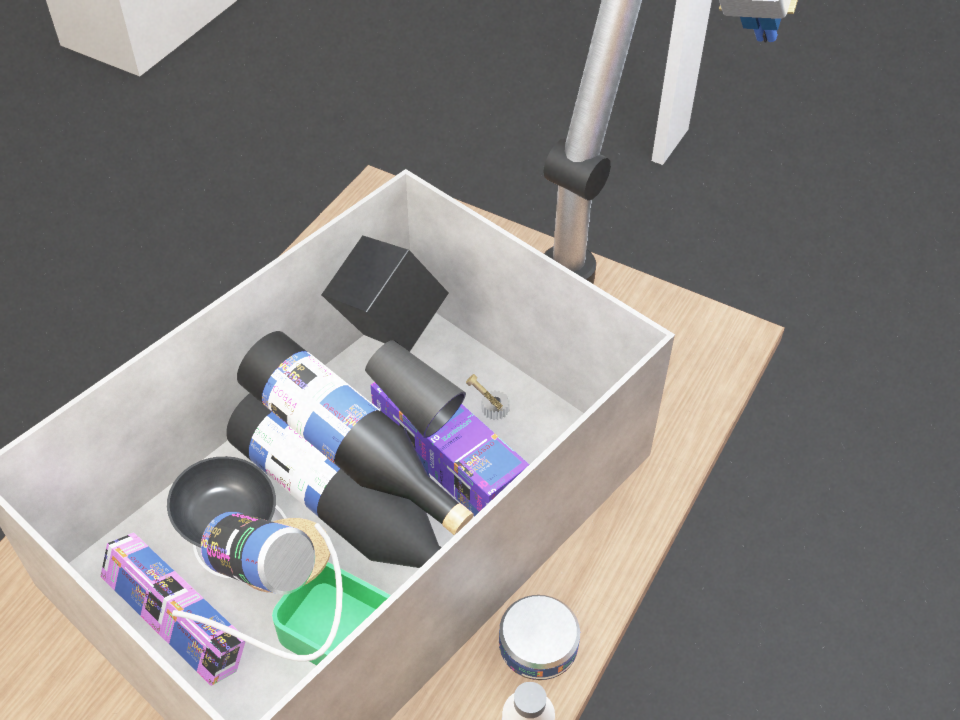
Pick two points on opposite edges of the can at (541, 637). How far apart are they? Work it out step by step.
Real span ≈ 8.3 cm
Opposite edges: (499, 637), (579, 637)
Apparent span = 579 - 499 = 80 px
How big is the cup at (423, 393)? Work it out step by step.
Real span ≈ 11.8 cm
Opposite edges: (379, 349), (449, 419)
Apparent span = sqrt((449 - 379)^2 + (419 - 349)^2) = 99 px
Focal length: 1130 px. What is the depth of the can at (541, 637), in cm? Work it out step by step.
Depth = focal length * real span / apparent span = 1130 * 8.3 / 80 = 117.2 cm
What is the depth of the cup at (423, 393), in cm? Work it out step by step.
Depth = focal length * real span / apparent span = 1130 * 11.8 / 99 = 134.7 cm
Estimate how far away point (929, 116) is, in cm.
296.6
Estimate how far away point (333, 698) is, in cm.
101.2
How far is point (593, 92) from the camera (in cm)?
133.5
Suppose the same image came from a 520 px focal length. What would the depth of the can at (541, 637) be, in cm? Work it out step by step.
Depth = focal length * real span / apparent span = 520 * 8.3 / 80 = 54.0 cm
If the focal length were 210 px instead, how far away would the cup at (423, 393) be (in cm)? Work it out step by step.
Depth = focal length * real span / apparent span = 210 * 11.8 / 99 = 25.0 cm
